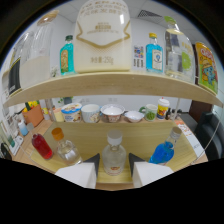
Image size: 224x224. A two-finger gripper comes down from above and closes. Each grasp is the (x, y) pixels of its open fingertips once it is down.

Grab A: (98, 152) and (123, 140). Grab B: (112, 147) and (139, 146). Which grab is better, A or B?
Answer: A

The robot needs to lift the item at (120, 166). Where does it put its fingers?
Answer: [[100, 151], [128, 151]]

